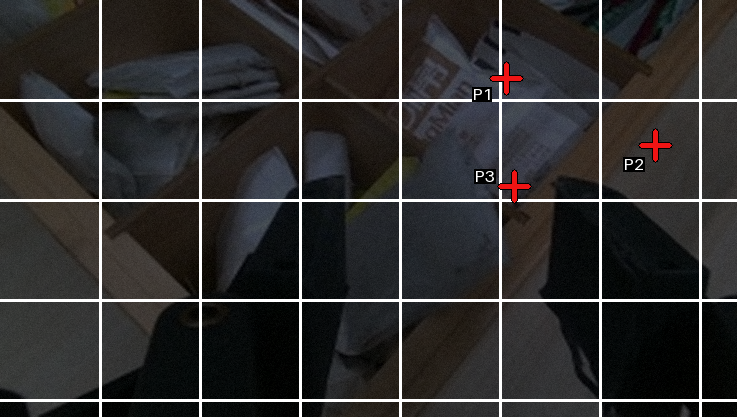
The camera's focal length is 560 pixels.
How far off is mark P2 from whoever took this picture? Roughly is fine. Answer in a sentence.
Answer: The image puts mark P2 at a depth of 10 inches.
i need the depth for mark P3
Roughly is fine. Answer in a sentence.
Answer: Mark P3 has a depth from the camera of 7 inches.
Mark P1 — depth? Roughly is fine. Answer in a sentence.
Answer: Mark P1 sits 7 inches from the camera.
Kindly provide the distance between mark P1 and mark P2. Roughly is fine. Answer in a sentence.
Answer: Between mark P1 and mark P2, the distance is 4 inches.
